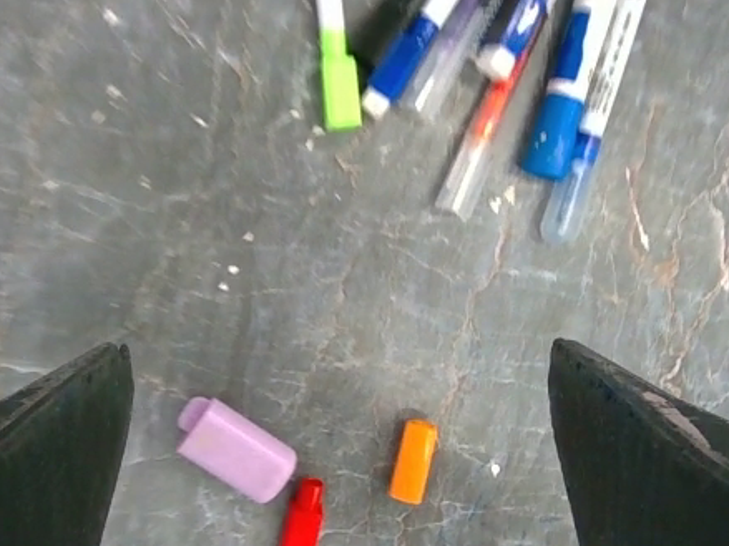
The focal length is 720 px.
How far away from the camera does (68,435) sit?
113 millimetres

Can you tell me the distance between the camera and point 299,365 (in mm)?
275

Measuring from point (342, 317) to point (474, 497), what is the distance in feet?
0.301

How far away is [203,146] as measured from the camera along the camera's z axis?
10.30 inches

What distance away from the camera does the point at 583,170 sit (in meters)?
0.275

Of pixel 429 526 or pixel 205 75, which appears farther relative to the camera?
pixel 429 526

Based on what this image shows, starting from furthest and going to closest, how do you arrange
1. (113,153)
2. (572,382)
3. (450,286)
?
(450,286) → (113,153) → (572,382)

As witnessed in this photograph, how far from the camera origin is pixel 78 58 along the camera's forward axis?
0.826 feet

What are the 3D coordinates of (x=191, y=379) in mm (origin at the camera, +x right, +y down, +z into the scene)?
(-65, 40, 270)

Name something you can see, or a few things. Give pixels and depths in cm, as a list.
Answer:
- green-ended pen (329, 2): 25.5 cm
- lilac cap (238, 448): 25.7 cm
- orange cap (412, 458): 27.7 cm

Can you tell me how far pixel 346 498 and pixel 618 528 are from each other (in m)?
0.185

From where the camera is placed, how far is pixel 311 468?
280 mm

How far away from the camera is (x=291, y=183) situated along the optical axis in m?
0.268

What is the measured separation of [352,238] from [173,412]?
9.5 cm

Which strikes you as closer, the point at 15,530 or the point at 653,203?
the point at 15,530

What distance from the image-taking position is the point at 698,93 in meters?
0.289

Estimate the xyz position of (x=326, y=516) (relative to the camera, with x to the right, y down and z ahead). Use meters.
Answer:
(-0.015, 0.096, 0.283)
